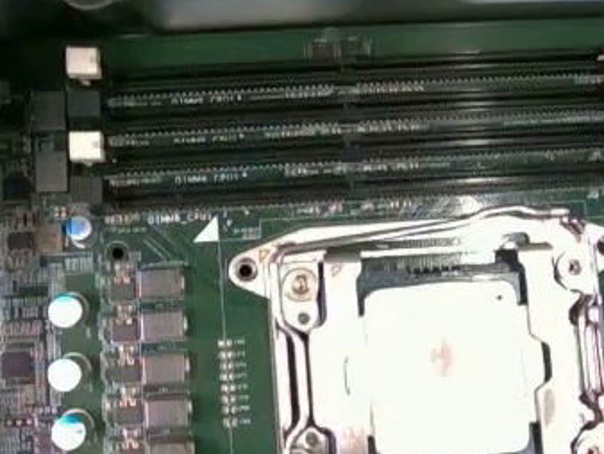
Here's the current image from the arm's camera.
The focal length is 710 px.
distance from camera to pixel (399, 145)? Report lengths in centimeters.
18.5 centimetres
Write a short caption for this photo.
Processor socket and memory slots on a motherboard
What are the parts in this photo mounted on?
A green circuit board
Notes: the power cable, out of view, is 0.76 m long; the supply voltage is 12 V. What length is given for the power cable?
The power cable is given as 0.76 m long.
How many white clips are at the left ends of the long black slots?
Two
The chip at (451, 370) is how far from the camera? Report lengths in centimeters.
17.3 centimetres
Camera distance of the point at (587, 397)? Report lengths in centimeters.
17.8 centimetres
